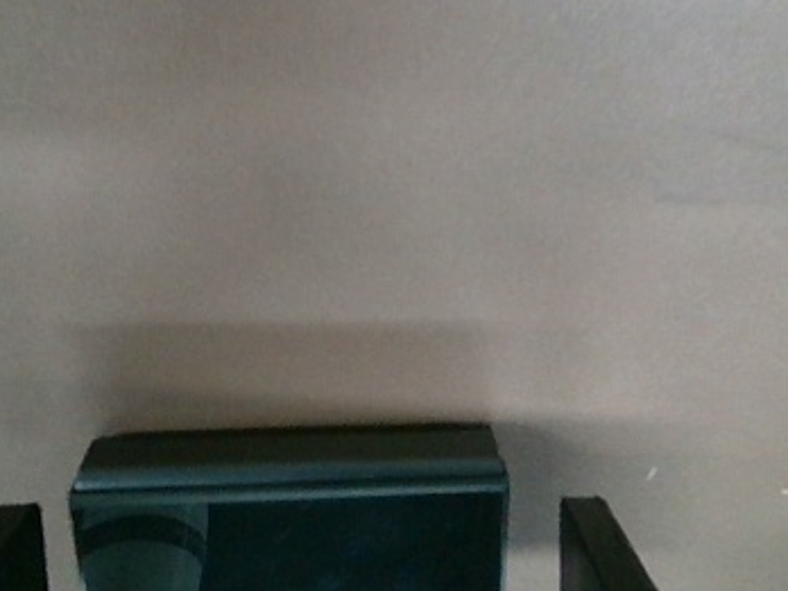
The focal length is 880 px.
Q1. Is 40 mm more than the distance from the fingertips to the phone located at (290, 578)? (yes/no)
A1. yes

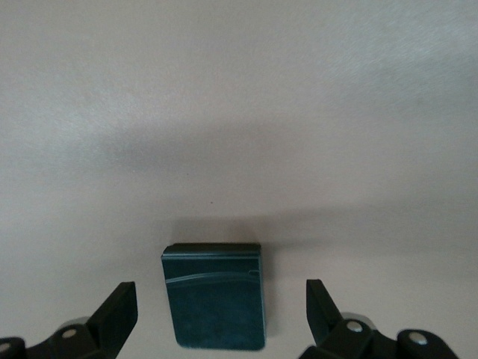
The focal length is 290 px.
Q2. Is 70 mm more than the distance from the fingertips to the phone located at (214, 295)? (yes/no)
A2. yes

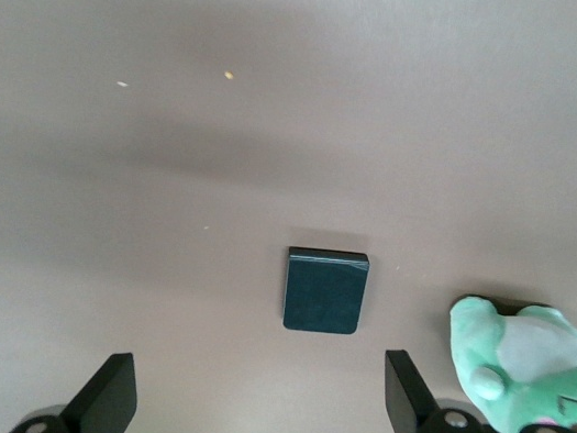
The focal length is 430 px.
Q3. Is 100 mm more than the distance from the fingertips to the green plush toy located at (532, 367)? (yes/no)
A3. no

